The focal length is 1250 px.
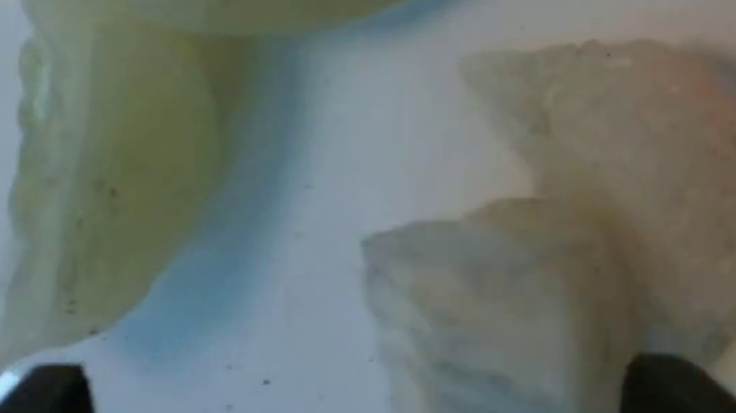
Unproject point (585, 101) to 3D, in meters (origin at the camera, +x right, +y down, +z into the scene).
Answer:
(0.025, -0.012, 0.147)

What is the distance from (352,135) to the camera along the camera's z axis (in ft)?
0.536

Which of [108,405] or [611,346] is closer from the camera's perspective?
[611,346]

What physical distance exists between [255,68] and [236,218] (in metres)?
0.022

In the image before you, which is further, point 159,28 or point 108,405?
point 108,405

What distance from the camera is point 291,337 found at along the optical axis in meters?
0.171

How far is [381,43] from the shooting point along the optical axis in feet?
0.517

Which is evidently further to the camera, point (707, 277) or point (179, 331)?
point (179, 331)

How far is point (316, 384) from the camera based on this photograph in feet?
0.564

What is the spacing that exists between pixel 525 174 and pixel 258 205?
1.44 inches

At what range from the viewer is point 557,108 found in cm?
14.9

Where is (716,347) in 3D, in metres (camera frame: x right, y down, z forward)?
(0.038, 0.015, 0.141)

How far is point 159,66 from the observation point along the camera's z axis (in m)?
0.146

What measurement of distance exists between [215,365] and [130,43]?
51 millimetres

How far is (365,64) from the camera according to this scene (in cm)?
15.9

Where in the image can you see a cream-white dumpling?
(505, 357)

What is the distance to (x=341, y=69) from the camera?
6.31 inches
